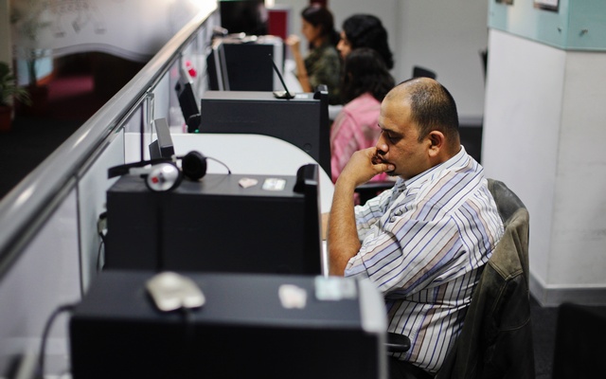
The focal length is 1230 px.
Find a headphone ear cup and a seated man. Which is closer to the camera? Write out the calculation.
Headphone ear cup: pixel (163, 177), depth: about 236.3 cm
Seated man: pixel (416, 223), depth: about 289.3 cm
Compare the depths: 236.3 < 289.3
Closer: headphone ear cup
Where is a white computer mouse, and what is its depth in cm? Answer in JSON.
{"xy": [174, 292], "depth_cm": 191.9}
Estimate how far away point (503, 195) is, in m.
3.253
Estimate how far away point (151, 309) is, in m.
1.911
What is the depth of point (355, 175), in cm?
323.3
